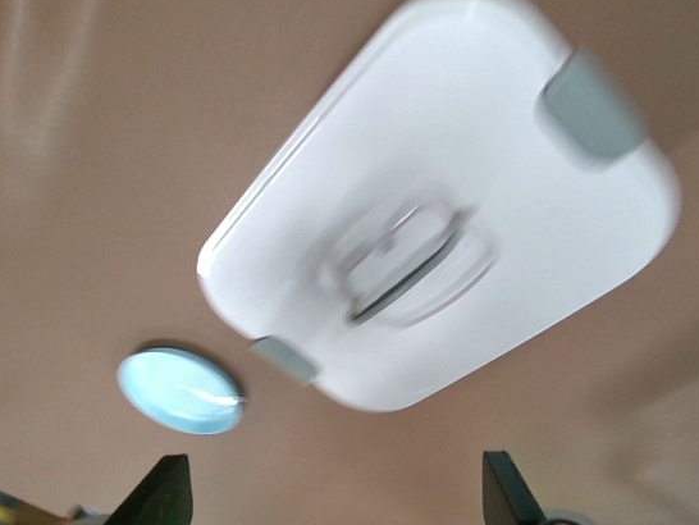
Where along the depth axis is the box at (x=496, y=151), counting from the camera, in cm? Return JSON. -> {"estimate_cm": 30.5}
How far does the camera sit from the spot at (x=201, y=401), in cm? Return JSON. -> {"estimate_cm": 76.0}
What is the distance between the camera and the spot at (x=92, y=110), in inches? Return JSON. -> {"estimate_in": 20.6}
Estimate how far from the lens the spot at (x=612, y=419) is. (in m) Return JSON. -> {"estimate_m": 0.626}
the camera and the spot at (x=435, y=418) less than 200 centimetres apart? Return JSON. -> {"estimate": true}
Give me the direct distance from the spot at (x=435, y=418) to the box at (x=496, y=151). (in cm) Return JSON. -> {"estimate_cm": 48.0}
